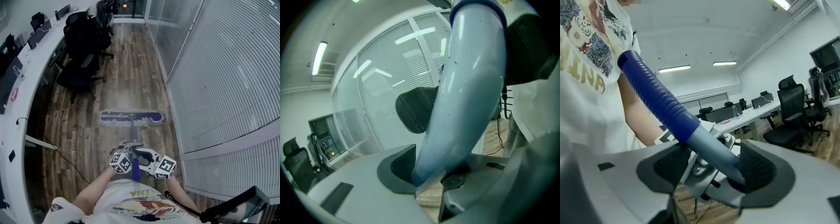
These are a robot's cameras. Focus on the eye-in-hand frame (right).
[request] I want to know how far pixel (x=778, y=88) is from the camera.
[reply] 2.98 m.
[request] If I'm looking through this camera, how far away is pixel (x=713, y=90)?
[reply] 4.79 m.
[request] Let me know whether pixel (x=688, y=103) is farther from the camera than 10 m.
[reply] No.
